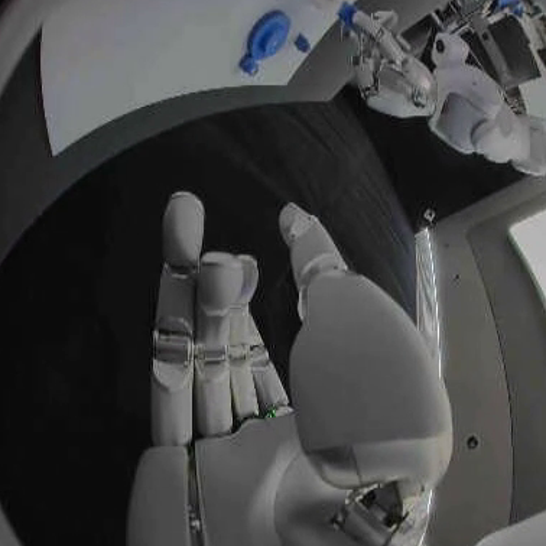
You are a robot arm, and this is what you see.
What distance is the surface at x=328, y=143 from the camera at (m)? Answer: Approximately 1.356 meters.
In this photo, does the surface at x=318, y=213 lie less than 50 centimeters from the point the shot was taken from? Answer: No.
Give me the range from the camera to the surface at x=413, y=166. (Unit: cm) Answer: Approximately 221.4 centimeters.
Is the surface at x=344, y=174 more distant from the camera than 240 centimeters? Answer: No.
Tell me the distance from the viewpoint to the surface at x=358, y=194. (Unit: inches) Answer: Approximately 57.9 inches.
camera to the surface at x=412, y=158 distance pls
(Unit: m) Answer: Approximately 2.160 meters.
